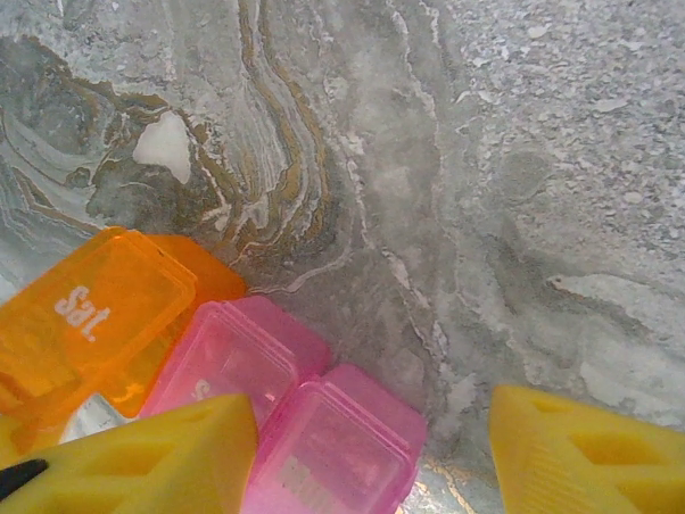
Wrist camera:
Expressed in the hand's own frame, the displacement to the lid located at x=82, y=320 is 0.059 m left, 0.019 m up and 0.006 m forward.
